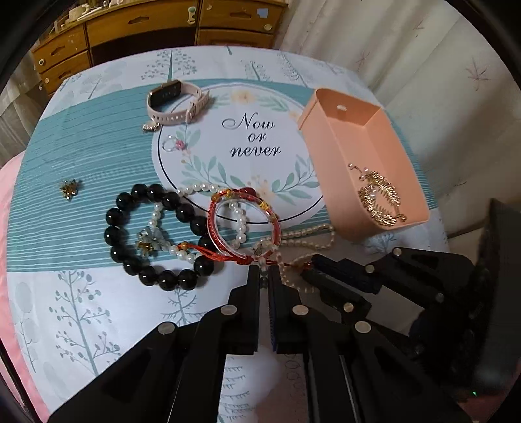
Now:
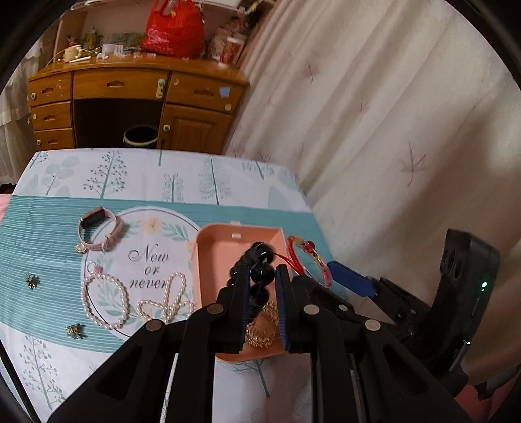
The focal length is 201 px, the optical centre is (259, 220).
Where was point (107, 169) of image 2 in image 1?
[168, 61]
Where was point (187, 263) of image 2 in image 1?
[296, 131]
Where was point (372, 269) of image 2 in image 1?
[451, 165]
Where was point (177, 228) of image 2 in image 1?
[274, 100]
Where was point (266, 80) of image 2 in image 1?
out of view
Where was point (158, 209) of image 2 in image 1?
[246, 84]
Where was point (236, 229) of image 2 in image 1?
[342, 100]
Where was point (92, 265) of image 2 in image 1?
[171, 140]
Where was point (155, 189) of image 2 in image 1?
[235, 70]
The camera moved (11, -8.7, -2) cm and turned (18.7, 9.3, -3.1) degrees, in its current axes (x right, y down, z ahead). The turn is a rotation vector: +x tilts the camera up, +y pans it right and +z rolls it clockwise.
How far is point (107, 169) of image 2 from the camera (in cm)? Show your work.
In image 1: (168, 61)
Lens distortion: too large to triangulate
Depth by eye ≈ 28.5 cm
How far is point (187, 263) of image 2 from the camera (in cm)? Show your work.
In image 1: (296, 131)
Lens distortion: too large to triangulate
Depth by eye ≈ 26.3 cm
